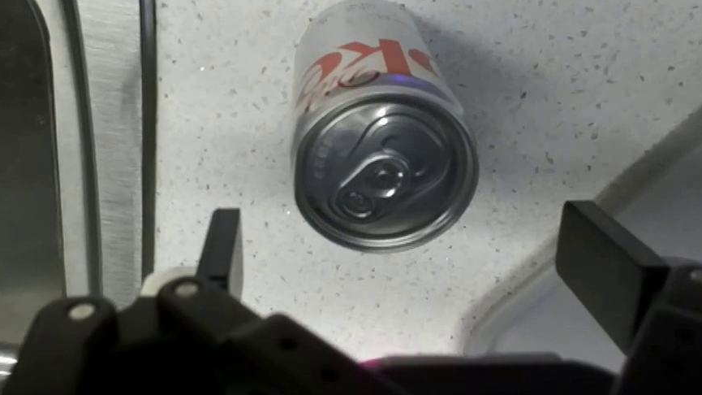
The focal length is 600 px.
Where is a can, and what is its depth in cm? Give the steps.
Pixel: (383, 145)
Endpoints: (295, 131), (463, 116)
Size in pixels = √((463 − 295)² + (131 − 116)²) = 169 px
True size ≈ 4.5 cm
Distance = focal length × true size / size in pixels = 600 × 4.5 / 169 = 16.0 cm
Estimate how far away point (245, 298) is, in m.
0.338
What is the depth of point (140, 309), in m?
0.118
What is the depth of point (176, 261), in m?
0.329
